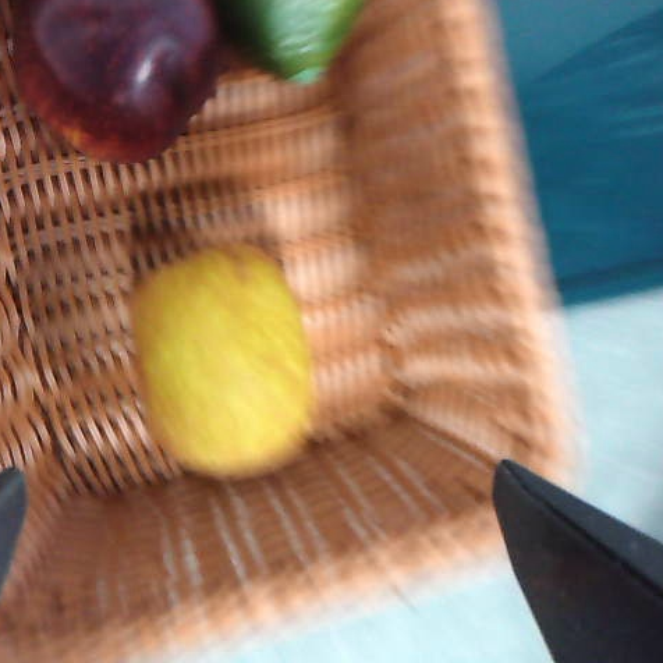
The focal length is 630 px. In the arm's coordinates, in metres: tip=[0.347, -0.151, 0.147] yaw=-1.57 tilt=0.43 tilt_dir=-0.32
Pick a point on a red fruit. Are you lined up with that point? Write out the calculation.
Red fruit: pixel (117, 70)
Where the gripper would land: (235, 439)
Offset right in the picture: about -0.033 m
Offset up in the picture: about 0.101 m
Picture right, in the arm's axes = (cos(yaw), sin(yaw)) = (cos(-1.57), sin(-1.57)) = (0.001, -1.000)
Picture up, in the arm's axes = (-sin(yaw), cos(yaw)) = (1.000, 0.001)
Move = offset right * picture right + offset up * picture up = -0.033 * (0.001, -1.000) + 0.101 * (1.000, 0.001) = (0.101, 0.033) m
Target = tip + move = (0.347, -0.151) + (0.101, 0.033) = (0.448, -0.118) m
Distance to move = sqrt(0.101^2 + 0.033^2) = 0.106 m
Lined up (within 0.02 m)? 0.106 >= 0.02, so no
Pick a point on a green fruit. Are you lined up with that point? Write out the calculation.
Green fruit: pixel (294, 35)
Where the gripper would land: (235, 439)
Offset right in the picture: about 0.017 m
Offset up in the picture: about 0.120 m
Picture right, in the arm's axes = (cos(yaw), sin(yaw)) = (cos(-1.57), sin(-1.57)) = (0.001, -1.000)
Picture up, in the arm's axes = (-sin(yaw), cos(yaw)) = (1.000, 0.001)
Move = offset right * picture right + offset up * picture up = 0.017 * (0.001, -1.000) + 0.120 * (1.000, 0.001) = (0.120, -0.017) m
Target = tip + move = (0.347, -0.151) + (0.120, -0.017) = (0.467, -0.168) m
Distance to move = sqrt(0.120^2 + (-0.017)^2) = 0.121 m
Lined up (within 0.02 m)? 0.121 >= 0.02, so no
